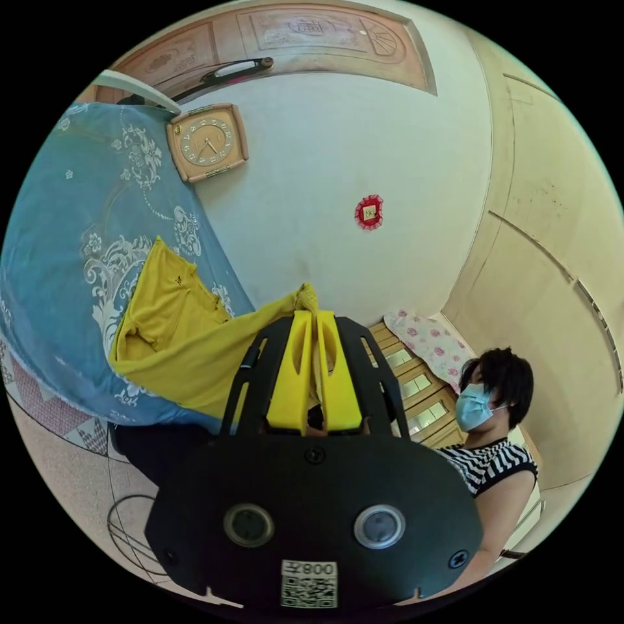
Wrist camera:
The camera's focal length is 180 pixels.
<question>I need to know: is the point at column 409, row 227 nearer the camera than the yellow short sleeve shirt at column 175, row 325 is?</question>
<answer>no</answer>
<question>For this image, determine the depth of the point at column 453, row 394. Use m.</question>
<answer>1.954 metres</answer>
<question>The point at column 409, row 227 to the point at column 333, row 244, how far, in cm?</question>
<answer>91.0 centimetres</answer>
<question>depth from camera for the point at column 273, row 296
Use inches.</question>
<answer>71.3 inches</answer>
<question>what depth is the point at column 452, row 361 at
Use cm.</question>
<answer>212.3 centimetres</answer>
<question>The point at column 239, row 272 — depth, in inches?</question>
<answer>58.8 inches</answer>
